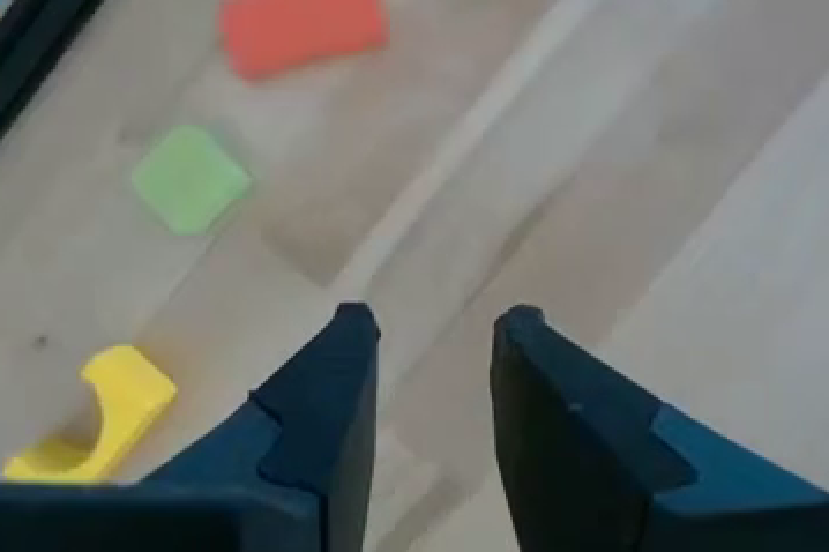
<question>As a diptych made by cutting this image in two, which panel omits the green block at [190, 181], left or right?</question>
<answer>right</answer>
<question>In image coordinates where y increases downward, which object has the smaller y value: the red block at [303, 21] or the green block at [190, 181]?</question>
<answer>the red block</answer>
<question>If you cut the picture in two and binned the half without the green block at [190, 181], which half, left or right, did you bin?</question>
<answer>right</answer>
